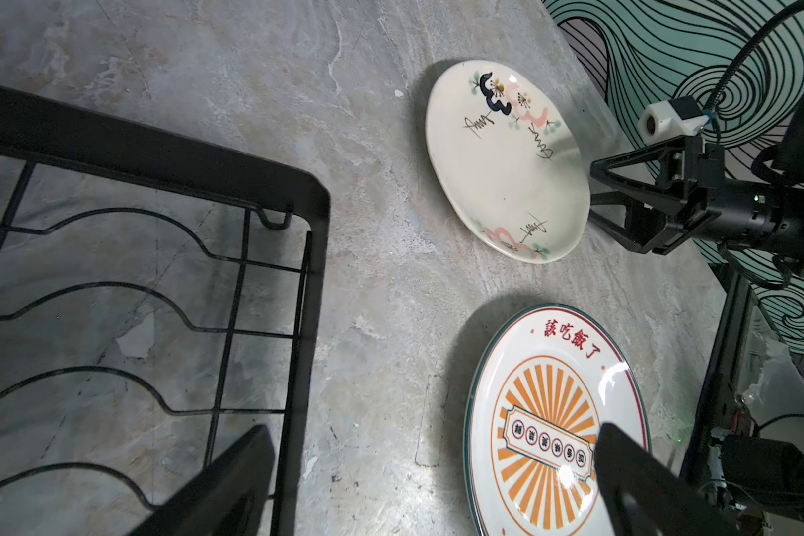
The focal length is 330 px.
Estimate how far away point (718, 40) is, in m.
0.428
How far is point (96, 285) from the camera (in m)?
0.156
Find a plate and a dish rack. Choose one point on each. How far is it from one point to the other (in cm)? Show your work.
Plate: pixel (501, 145), depth ≈ 34.5 cm
Dish rack: pixel (38, 131), depth ≈ 14.0 cm
Difference in the image plane ≈ 24.1 cm
Depth difference = 34.5 − 14.0 = 20.5 cm
Total distance = √(difference in the image plane² + depth difference²) = √(24.1² + 20.5²) = 31.6 cm
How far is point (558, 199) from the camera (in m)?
0.362
